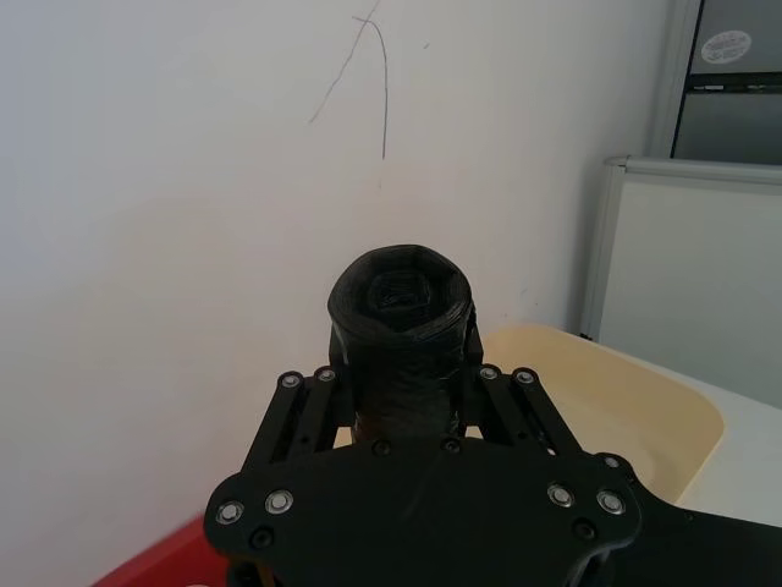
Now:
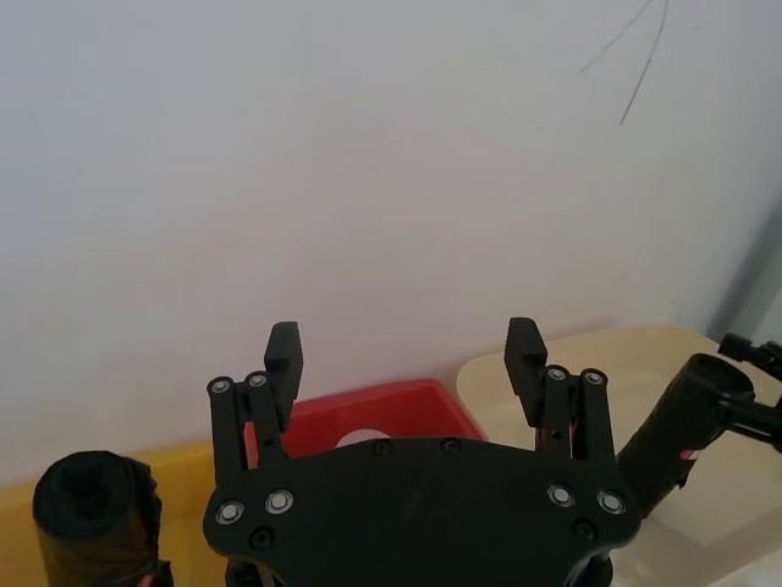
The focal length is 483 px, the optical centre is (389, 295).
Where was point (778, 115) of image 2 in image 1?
[545, 100]
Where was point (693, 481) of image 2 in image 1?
hidden
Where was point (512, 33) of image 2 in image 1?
[195, 99]
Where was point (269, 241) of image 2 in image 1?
out of view
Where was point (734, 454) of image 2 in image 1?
[595, 434]
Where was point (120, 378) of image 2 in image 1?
out of view
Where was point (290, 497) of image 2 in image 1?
on the gripper
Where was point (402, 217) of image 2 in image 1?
[135, 332]
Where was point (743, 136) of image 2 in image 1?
[519, 126]
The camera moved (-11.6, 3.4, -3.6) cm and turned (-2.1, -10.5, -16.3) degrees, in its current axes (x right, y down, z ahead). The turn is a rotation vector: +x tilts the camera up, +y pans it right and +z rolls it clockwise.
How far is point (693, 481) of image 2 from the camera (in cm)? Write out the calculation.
Match in image 1: hidden, so can't triangulate
Depth ≈ 50.9 cm
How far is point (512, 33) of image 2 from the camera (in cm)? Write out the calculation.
Match in image 1: (195, 99)
Lens distortion: small
Corrected for the turn = (195, 99) rotated by (2.1, 10.5, 16.3) degrees = (350, 54)
Shift in x = 350 - 512 = -162 px
Pixels from centre = 350 - 389 = -39 px
Depth = (focal length * move right - pixels from centre * move ahead) / shift = (483 * (-11.6) - (-39) * (-3.6)) / (-162) = (-5602.8 - 140.4) / (-162) = -5743.2 / (-162) = 35.5 cm
